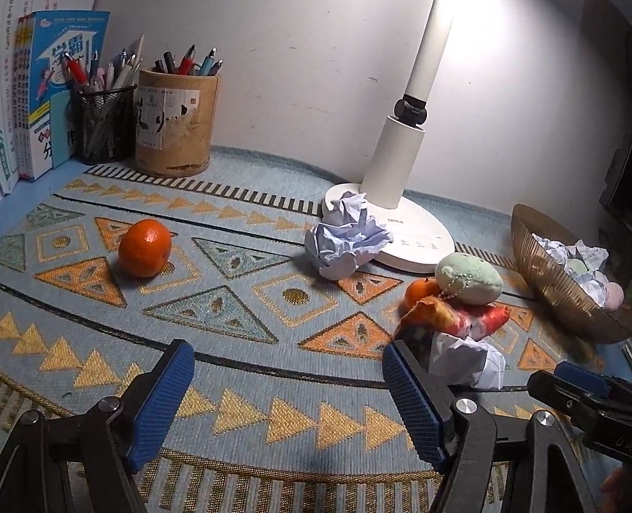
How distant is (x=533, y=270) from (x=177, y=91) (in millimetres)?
434

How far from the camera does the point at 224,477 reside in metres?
0.106

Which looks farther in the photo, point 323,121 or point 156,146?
point 323,121

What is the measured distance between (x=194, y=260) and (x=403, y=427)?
18.6 centimetres

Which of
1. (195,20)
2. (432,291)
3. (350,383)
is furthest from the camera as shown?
(195,20)

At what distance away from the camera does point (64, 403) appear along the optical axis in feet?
0.329

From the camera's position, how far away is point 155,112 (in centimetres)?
25.9

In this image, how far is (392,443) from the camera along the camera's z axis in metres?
0.142

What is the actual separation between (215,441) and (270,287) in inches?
4.68

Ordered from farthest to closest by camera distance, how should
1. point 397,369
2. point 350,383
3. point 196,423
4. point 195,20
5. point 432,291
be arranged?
point 195,20, point 432,291, point 350,383, point 196,423, point 397,369

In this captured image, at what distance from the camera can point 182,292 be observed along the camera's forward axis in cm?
18.8

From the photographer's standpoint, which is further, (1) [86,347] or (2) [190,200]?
(2) [190,200]

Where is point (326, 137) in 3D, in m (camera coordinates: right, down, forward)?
(0.016, -0.157, 0.378)

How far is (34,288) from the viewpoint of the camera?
0.143 m

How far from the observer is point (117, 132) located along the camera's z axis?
0.301m

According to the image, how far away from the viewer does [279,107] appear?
354 millimetres

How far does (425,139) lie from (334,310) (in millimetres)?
289

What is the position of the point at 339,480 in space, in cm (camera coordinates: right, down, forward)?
(1.4, 11.0, 11.9)

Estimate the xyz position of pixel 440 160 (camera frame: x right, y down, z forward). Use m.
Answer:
(0.181, -0.136, 0.392)

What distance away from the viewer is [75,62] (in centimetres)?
21.6

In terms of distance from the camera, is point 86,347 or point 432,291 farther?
point 432,291

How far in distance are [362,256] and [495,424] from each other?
0.180 meters

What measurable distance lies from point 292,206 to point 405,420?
0.263 metres
